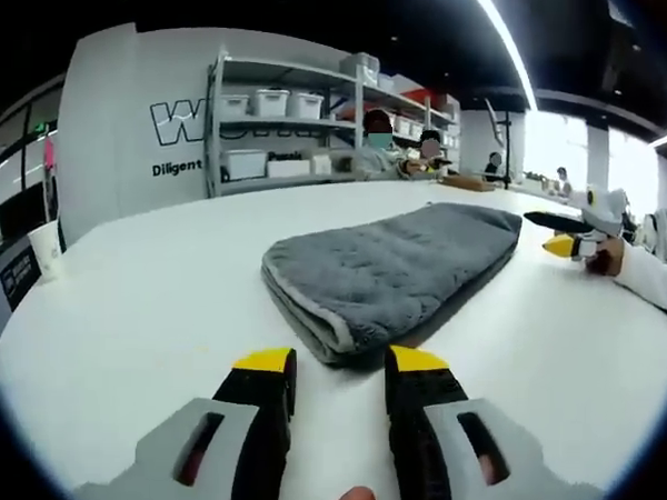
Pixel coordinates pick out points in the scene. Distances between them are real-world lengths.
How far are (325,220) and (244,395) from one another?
1.231 ft

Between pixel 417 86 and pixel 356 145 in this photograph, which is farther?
pixel 417 86

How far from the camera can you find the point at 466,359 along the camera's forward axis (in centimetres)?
11.9

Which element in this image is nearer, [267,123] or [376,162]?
[376,162]

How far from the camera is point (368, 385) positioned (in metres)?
0.11

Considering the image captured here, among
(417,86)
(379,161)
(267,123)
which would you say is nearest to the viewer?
(379,161)

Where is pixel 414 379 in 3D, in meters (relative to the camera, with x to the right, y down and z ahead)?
(0.031, 0.050, 0.077)

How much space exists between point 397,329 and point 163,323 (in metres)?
0.17

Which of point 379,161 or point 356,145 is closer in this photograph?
point 379,161

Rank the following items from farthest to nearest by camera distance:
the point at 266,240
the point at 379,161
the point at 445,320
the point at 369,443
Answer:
1. the point at 379,161
2. the point at 266,240
3. the point at 445,320
4. the point at 369,443

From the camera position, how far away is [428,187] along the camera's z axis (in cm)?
105.9

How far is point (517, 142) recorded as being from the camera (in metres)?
4.01

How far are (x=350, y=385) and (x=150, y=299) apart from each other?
19.8 centimetres

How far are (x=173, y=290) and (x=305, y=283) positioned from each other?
0.472 ft

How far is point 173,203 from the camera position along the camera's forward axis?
1942 mm

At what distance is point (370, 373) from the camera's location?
4.66 inches

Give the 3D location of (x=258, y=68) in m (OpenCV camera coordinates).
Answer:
(-0.693, -1.642, 1.591)

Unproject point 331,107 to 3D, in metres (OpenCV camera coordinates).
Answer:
(-0.030, -1.874, 2.698)

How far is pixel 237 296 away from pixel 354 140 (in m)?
3.23

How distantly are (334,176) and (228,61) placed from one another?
1617 millimetres

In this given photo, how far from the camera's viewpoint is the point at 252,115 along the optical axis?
5.749 ft

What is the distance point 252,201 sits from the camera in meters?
0.64

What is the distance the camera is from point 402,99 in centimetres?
262.8
